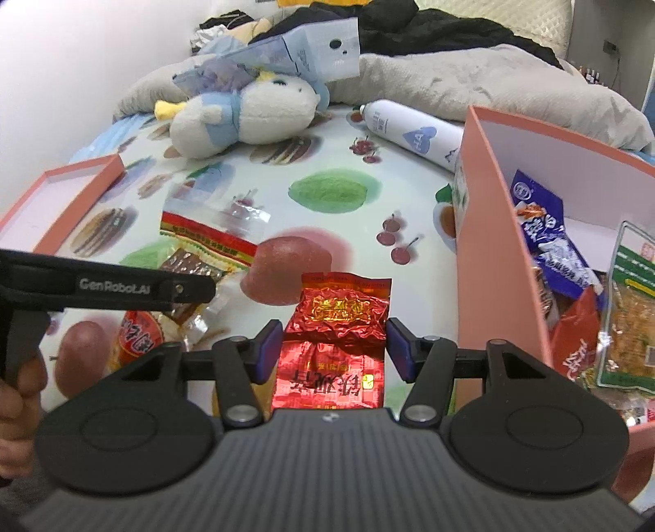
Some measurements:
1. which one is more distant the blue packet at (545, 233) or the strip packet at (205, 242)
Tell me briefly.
Farther: the blue packet
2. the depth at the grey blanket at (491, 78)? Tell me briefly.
Close to 474 mm.
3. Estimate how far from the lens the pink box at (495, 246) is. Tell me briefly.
It's roughly 158 mm from the lens.
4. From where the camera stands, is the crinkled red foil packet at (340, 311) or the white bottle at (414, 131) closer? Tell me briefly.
The crinkled red foil packet, by the look of it.
